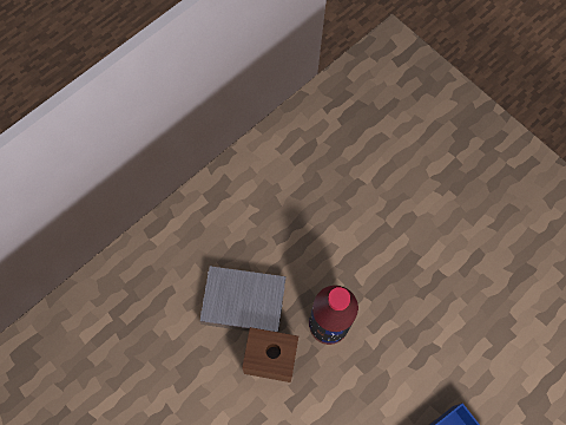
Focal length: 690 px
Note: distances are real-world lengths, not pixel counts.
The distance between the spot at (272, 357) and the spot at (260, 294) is 4.2 in.
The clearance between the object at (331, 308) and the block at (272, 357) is 1.1 in.
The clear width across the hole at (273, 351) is 0.9 in.
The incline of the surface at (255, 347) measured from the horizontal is 0 deg.
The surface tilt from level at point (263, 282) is 0 deg.
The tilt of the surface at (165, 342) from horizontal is 0 deg.
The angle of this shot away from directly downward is 20 deg.
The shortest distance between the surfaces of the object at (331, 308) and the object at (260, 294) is 1.8 in.
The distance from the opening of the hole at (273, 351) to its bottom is 1.1 in.
